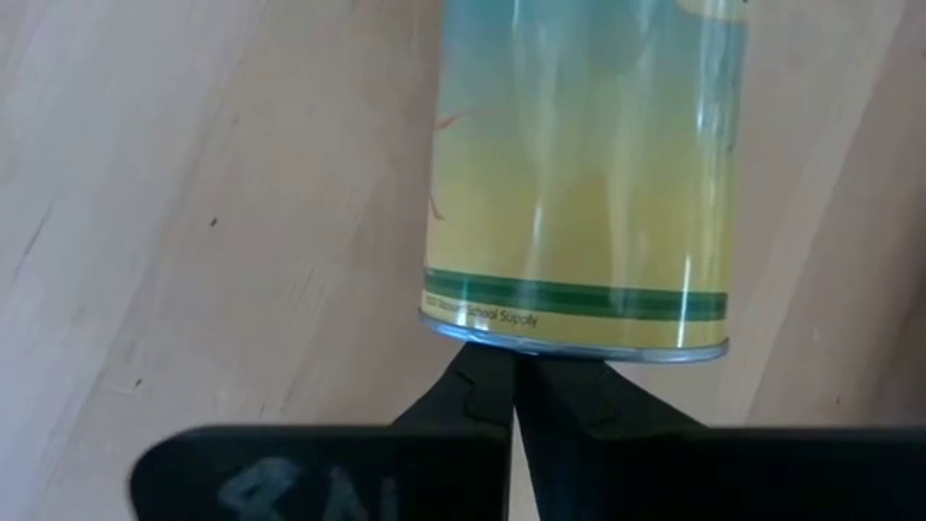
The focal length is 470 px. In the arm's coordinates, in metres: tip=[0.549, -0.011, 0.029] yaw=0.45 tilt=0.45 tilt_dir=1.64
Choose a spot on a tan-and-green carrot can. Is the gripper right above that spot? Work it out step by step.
Tan-and-green carrot can: pixel (580, 223)
Where the gripper would land: (479, 325)
Gap right in the image ≈ 0.004 m
Gap up in the image ≈ 0.022 m
Image right, in the arm's axes = (cos(yaw), sin(yaw)) = (cos(0.45), sin(0.45)) = (0.900, 0.435)
Image up, in the arm's axes = (-sin(yaw), cos(yaw)) = (-0.435, 0.900)
Move = gap right × image right + gap up × image up = 0.004 × (0.900, 0.435) + 0.022 × (-0.435, 0.900) = (-0.006, 0.022) m
Goal = tip + move = (0.549, -0.011) + (-0.006, 0.022) = (0.543, 0.011) m
Length of the move = √((-0.006)² + 0.022²) = 0.023 m
Lined up (within 0.02 m)? 0.023 ≥ 0.02, so no
